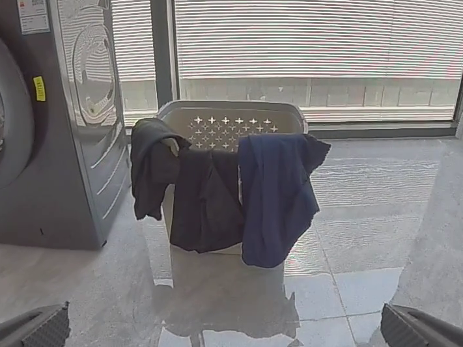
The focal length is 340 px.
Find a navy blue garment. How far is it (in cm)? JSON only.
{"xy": [278, 199], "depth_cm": 71.2}
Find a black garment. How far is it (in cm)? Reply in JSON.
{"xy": [204, 199], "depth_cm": 74.5}
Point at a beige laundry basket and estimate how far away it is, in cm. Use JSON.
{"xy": [209, 123], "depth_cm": 99.8}
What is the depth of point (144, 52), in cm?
142.7
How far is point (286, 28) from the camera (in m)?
1.42
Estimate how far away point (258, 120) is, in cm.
97.3
